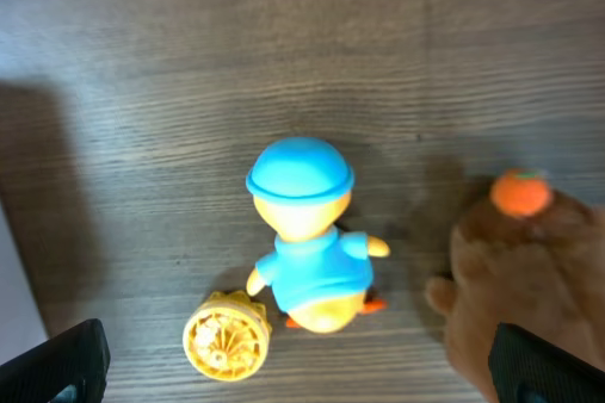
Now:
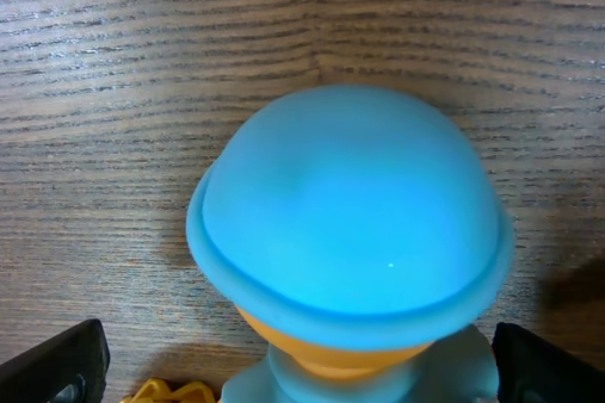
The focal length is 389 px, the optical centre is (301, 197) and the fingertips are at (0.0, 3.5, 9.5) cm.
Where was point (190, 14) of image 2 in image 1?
[244, 113]
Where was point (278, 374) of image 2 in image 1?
[277, 245]
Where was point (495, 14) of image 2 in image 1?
[358, 110]
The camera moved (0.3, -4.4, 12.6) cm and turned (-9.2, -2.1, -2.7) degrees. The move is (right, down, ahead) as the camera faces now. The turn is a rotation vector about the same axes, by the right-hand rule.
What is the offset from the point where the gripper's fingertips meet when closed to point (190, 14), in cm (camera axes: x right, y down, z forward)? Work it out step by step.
In image 1: (244, 113)
Lens distortion: small
Without the rotation = (244, 113) rotated by (9.2, 2.1, 2.7) degrees = (262, 43)
Parallax in x = 262 - 190 = 72 px
Pixels from centre = 262 - 301 = -39 px
Depth = (focal length * move right - pixels from centre * move ahead) / parallax = (389 * 0.3 - (-39) * 12.6) / 72 = (116.7 - (-491.4)) / 72 = 608.1 / 72 = 8.4 cm
Right of the camera = (x - centre x) * depth / focal length = (190 - 301) * 8.4 / 389 = -2.4 cm
Down from the camera = (y - centre y) * depth / focal length = (14 - 197) * 8.4 / 389 = -4.0 cm
Offset = (right, down, depth) - fingertips = (-2.4, -4.0, 8.4) - (0.0, 3.5, 9.5) = (-2.4, -7.5, -1.1) cm
Between the fingers? no
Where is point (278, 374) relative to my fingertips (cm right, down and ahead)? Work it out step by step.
In image 1: (277, 245)
Lens distortion: small
Without the rotation = (277, 245) rotated by (9.2, 2.1, 2.7) degrees = (291, 181)
Parallax in y = 181 - 374 = -193 px
Pixels from centre = 181 - 197 = -16 px
Depth = (focal length * move down - pixels from centre * move ahead) / parallax = (389 * (-4.4) - (-16) * 12.6) / (-193) = (-1711.6 - (-201.6)) / (-193) = -1510 / (-193) = 7.8 cm
Right of the camera = (x - centre x) * depth / focal length = (278 - 301) * 7.8 / 389 = -0.5 cm
Down from the camera = (y - centre y) * depth / focal length = (374 - 197) * 7.8 / 389 = 3.5 cm
Offset = (right, down, depth) - fingertips = (-0.5, 3.5, 7.8) - (0.0, 3.5, 9.5) = (-0.5, 0.0, -1.7) cm
Between the fingers? yes
